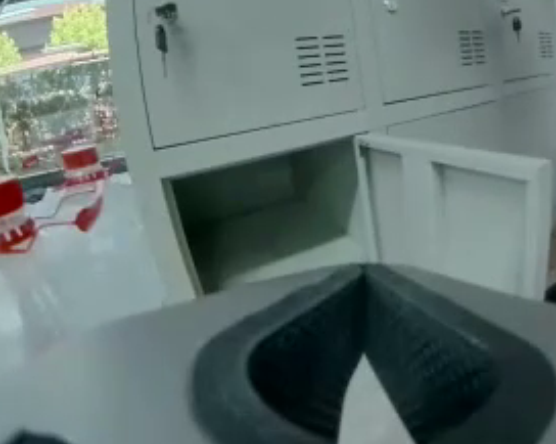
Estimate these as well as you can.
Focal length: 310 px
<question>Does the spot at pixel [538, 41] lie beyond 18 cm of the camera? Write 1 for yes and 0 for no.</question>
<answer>1</answer>
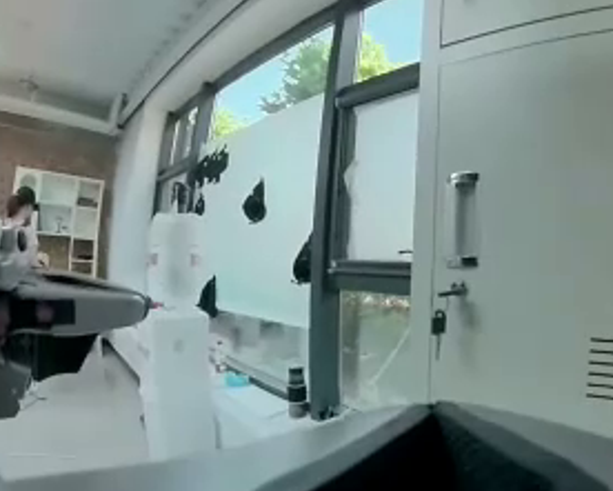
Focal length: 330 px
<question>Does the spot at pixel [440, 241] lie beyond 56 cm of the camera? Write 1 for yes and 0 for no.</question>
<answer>0</answer>
